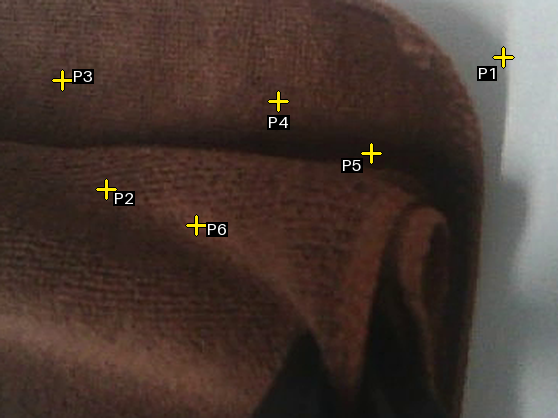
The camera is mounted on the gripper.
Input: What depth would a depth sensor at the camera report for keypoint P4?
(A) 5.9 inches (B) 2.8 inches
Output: A
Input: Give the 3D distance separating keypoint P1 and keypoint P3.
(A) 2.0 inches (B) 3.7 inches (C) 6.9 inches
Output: B
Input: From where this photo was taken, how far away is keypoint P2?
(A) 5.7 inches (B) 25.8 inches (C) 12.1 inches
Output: A
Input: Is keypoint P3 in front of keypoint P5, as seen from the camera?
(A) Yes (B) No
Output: B
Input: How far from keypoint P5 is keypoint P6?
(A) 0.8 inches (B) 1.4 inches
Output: B
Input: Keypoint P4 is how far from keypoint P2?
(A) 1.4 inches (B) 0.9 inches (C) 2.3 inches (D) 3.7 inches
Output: A
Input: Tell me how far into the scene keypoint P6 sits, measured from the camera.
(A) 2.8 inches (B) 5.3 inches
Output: B
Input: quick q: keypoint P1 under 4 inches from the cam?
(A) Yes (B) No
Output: B
